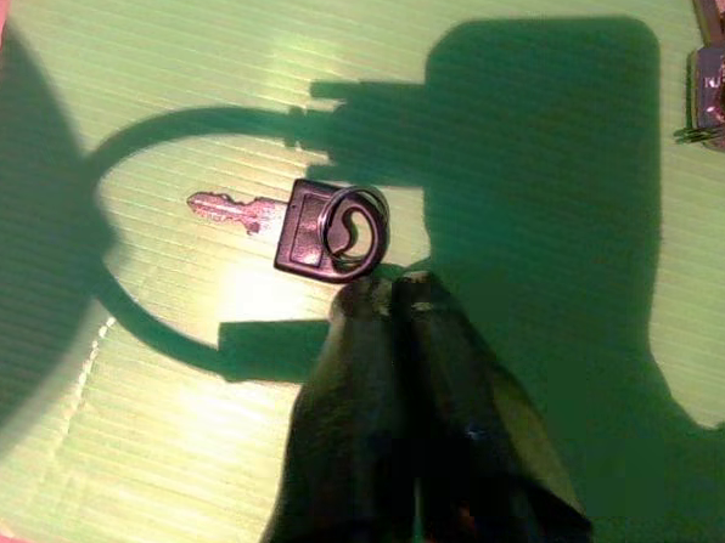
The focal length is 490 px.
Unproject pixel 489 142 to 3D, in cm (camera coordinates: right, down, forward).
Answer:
(2.8, -2.9, 10.9)

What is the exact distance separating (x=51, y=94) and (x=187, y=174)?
1.45 inches

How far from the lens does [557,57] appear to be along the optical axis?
10.7 cm

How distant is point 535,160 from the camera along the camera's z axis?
109mm

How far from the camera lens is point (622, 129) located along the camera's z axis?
10.8cm

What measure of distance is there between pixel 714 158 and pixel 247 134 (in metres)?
0.10

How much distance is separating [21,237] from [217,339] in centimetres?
5.3

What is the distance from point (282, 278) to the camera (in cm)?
11.3

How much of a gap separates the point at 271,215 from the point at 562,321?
7.0 cm

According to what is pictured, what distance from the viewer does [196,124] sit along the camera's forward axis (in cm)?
11.1

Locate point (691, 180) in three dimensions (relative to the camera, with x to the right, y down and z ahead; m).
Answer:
(0.072, -0.020, 0.108)

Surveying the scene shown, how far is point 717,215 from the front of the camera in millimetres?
108

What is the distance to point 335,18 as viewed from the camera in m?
0.11

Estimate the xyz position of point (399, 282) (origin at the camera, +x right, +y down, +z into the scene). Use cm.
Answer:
(0.8, 0.3, 10.7)

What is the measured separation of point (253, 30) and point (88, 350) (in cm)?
8.4

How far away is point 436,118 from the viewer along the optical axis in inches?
4.30

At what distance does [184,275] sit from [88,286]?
0.077 feet

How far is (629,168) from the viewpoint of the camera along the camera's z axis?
0.11 m
